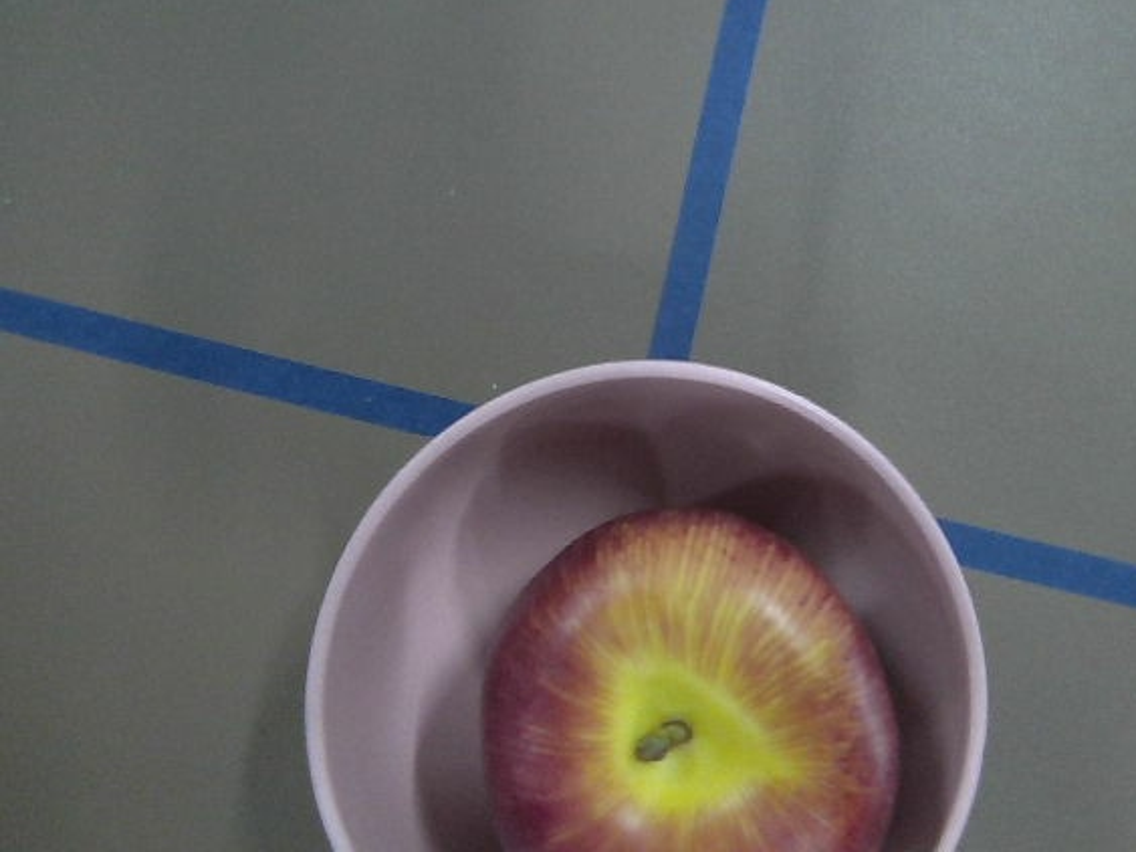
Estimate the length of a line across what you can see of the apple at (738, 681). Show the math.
Physical size: about 7.5 cm
Endpoints: (489, 681), (884, 681)
Size in the image = 884 - 489 = 395 px
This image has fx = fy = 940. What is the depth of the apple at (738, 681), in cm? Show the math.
Distance = focal length * physical size / size in the image = 940 * 7.5 / 395 = 17.8 cm
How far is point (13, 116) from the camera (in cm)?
22.7
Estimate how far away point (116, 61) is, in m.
0.23
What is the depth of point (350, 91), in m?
0.23
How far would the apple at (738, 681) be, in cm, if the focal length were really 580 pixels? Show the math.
Distance = focal length * physical size / size in the image = 580 * 7.5 / 395 = 11.0 cm
